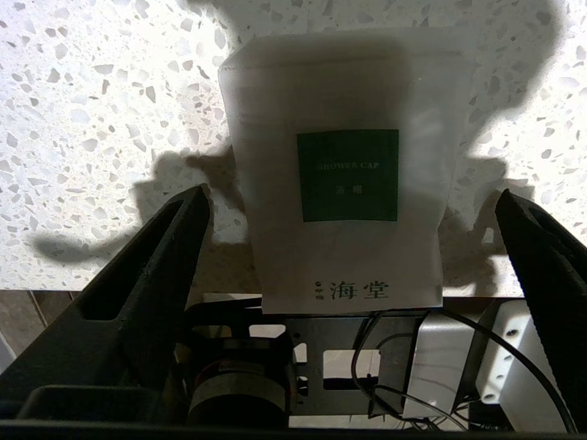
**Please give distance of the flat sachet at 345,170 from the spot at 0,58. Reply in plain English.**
My estimate is 10.1 cm.

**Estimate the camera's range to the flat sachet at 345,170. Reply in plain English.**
The depth is 11.7 cm.

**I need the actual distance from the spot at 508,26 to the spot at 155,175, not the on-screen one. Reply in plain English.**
I'd say 11.3 cm.

